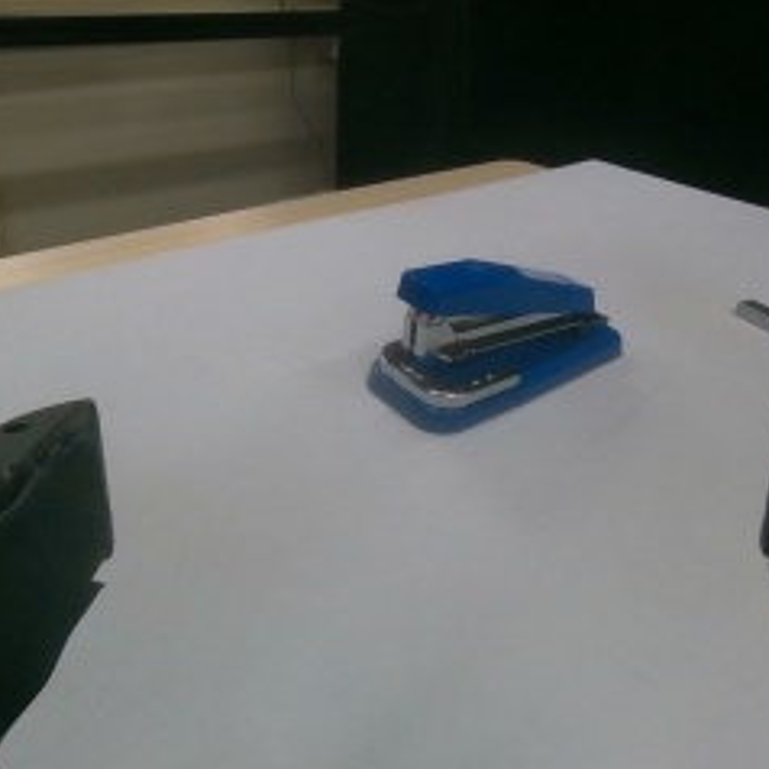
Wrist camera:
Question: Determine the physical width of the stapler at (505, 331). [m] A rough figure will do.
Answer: approximately 0.07m

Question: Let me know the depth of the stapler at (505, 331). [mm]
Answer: approximately 327mm

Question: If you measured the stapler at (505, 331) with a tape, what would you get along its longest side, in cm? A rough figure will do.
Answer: approximately 11cm

